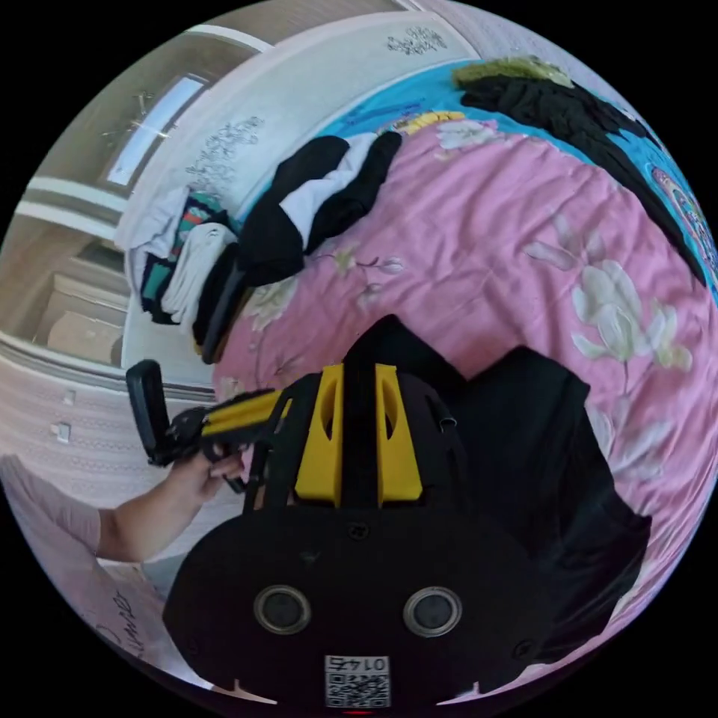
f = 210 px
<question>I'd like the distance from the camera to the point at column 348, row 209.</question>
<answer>9.6 inches</answer>
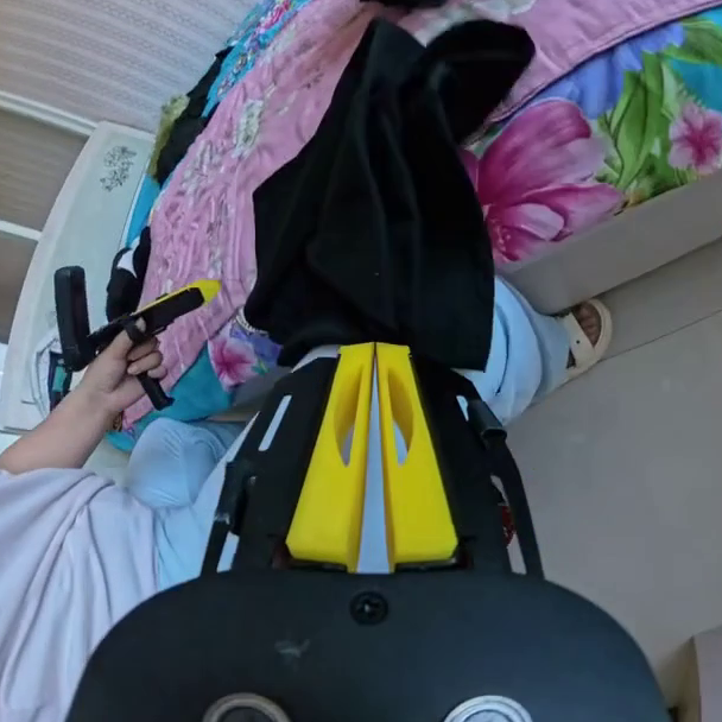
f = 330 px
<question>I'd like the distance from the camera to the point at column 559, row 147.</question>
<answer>7.9 inches</answer>
